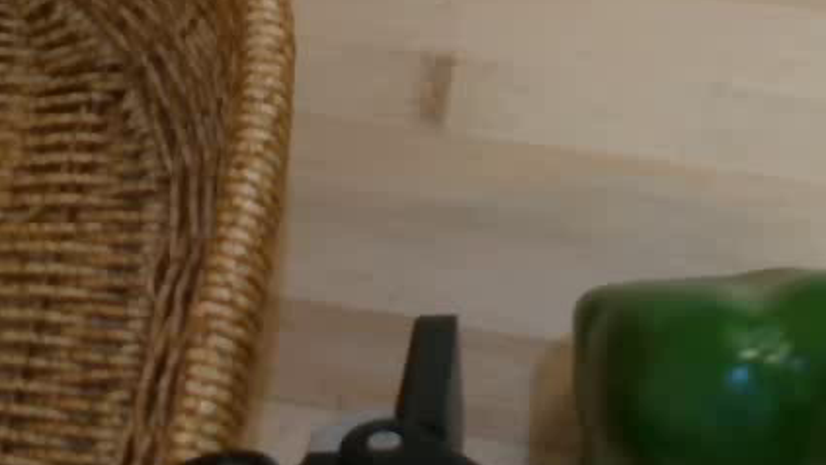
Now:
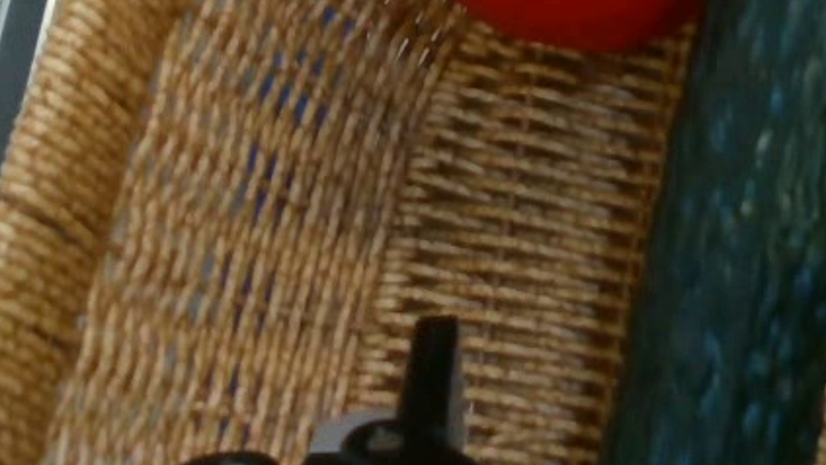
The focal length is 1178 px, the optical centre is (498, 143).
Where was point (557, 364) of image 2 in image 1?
out of view
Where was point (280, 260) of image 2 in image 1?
out of view
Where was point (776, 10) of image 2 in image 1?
out of view
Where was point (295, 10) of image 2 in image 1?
out of view
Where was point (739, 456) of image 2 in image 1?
out of view
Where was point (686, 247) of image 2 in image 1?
out of view
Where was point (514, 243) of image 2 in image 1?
out of view
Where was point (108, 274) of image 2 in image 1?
out of view
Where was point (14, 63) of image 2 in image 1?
out of view
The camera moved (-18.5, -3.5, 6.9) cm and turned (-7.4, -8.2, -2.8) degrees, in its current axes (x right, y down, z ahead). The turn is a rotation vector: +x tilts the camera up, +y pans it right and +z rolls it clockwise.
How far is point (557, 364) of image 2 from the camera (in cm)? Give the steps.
Same point in image 1: out of view, so can't triangulate
Estimated depth ≈ 23.7 cm
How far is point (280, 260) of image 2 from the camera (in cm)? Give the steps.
Same point in image 1: out of view, so can't triangulate
Estimated depth ≈ 23.8 cm
